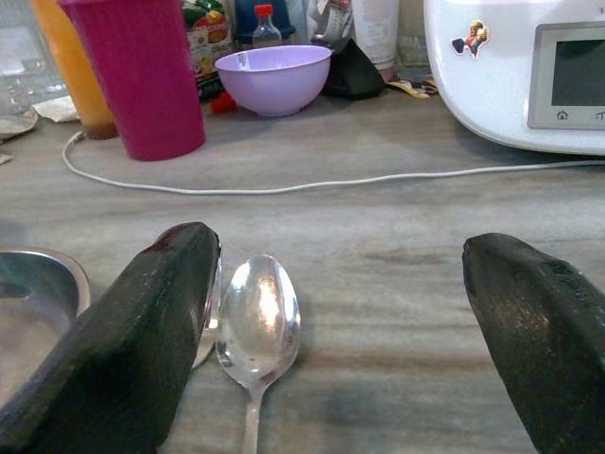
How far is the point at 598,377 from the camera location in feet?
0.182

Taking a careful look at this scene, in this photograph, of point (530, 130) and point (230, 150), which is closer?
point (530, 130)

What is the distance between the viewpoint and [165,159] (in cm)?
38.5

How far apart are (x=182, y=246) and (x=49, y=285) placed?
0.154 metres

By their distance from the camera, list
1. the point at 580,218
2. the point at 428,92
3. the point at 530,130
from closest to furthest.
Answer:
the point at 580,218 → the point at 530,130 → the point at 428,92

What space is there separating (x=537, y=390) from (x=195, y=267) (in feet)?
0.237

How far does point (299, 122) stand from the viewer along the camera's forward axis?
17.30 inches

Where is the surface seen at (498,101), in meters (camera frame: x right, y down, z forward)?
(0.156, -0.096, 0.301)

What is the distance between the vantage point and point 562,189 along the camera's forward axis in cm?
27.8

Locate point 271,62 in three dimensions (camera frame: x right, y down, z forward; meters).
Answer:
(-0.041, -0.214, 0.511)

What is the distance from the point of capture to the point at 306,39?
0.535 m

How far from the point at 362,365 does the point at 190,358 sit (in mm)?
109

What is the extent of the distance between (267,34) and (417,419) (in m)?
0.502

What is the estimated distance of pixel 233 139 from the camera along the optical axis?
0.415 meters

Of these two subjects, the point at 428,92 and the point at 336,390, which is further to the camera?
the point at 428,92

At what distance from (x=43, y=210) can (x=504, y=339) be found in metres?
0.353

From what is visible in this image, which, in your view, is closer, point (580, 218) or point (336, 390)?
point (336, 390)

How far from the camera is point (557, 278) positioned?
0.231 feet

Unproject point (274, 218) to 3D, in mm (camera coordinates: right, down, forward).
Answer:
(-20, -3, 277)

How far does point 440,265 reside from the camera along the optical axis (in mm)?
220

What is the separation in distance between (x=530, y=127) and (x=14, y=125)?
1.914 ft

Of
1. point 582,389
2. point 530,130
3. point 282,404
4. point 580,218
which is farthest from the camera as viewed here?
point 530,130

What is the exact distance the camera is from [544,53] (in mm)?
294
